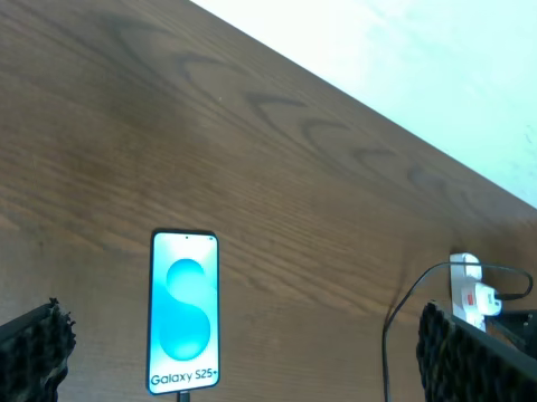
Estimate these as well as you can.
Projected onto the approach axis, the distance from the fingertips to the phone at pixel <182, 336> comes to 198 mm.
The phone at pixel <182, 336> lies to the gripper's left.
